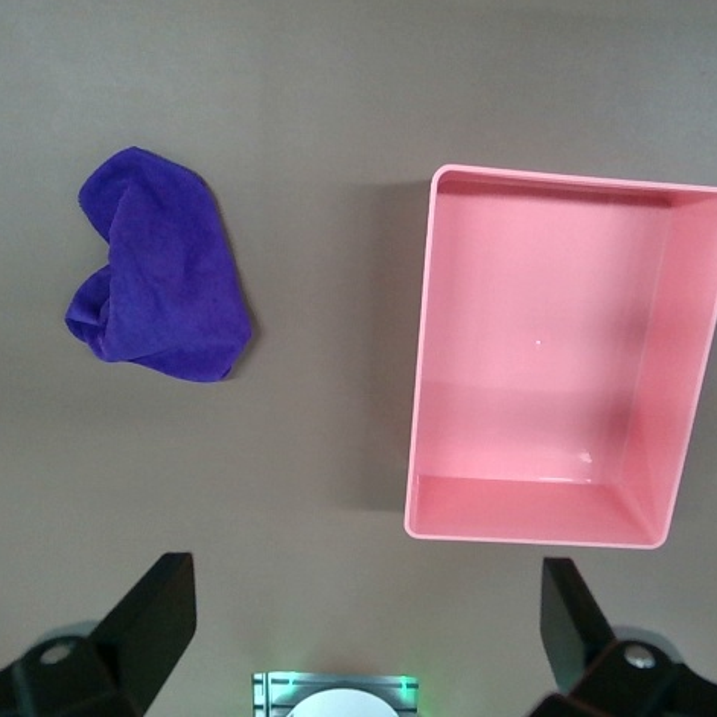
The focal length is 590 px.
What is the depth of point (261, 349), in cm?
57.6
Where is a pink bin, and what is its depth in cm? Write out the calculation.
Pixel: (573, 289)
Endpoints: (557, 543), (588, 179)
Size in pixels = sqrt((588 - 557)^2 + (543 - 179)^2) = 365 px
Physical size: about 33.0 cm
Distance = focal length * physical size / size in pixels = 590 * 33.0 / 365 = 53.3 cm
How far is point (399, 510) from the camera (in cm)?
63.0
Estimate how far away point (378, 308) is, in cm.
56.6
